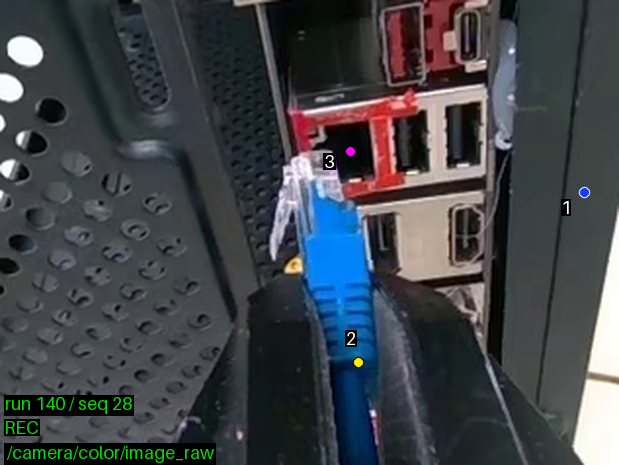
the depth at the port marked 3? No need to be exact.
13 centimetres

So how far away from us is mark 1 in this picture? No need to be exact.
14 centimetres

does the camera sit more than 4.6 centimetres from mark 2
yes

